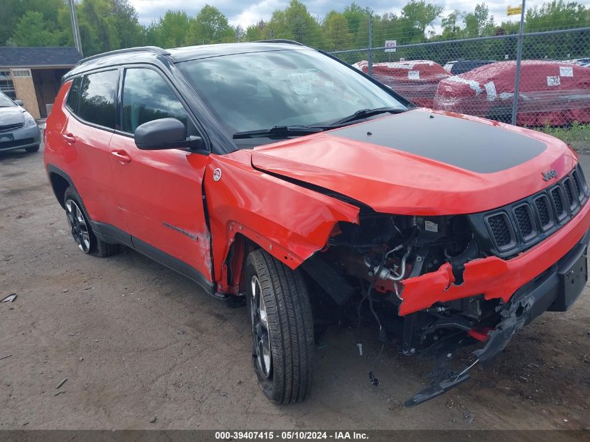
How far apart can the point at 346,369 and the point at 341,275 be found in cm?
75

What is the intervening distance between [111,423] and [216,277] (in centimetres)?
100

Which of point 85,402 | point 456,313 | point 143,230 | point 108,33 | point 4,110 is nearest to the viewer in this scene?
point 456,313

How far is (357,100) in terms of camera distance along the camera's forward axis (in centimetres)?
365

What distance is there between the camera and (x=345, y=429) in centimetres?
262

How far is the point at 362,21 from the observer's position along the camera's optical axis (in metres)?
12.5

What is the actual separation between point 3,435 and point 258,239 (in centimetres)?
178

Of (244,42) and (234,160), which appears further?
(244,42)

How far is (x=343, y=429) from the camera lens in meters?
2.63

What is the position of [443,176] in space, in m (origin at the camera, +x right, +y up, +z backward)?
(0.68, 0.20, -2.29)

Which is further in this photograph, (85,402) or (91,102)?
(91,102)

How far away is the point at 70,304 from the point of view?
4.24m

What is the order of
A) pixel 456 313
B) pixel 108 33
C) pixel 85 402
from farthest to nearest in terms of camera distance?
pixel 108 33 > pixel 85 402 > pixel 456 313

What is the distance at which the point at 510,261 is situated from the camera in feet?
7.27

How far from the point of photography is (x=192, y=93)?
320 cm

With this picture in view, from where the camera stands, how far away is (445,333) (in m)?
2.60

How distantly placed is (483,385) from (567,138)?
714 centimetres

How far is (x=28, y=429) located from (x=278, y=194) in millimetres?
1929

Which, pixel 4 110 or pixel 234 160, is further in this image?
pixel 4 110

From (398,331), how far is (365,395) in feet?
1.66

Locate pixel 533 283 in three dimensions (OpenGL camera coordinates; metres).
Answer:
(1.14, -0.30, -2.40)

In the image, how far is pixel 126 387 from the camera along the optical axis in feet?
10.2

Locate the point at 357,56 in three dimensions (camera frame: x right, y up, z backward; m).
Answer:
(1.73, 4.55, -13.95)
